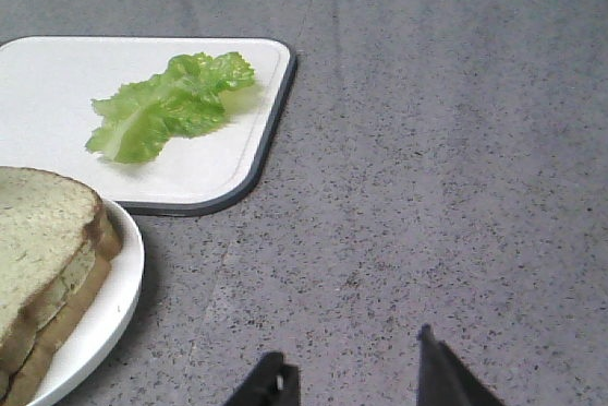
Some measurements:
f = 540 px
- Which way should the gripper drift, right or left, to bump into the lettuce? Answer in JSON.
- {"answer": "left"}
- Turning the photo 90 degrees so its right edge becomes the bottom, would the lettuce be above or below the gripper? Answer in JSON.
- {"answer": "above"}
